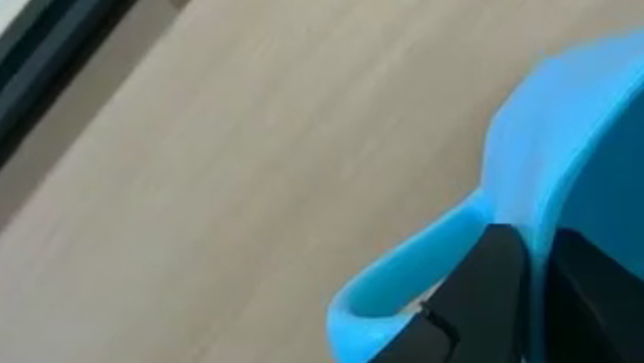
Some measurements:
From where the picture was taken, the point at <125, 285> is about 8.6 inches away.
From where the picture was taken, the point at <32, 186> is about 8.9 inches away.
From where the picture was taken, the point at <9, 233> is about 8.9 inches away.
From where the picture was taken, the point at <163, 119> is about 8.5 inches away.
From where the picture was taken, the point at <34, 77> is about 9.4 inches away.
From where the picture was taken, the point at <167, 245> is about 8.5 inches away.
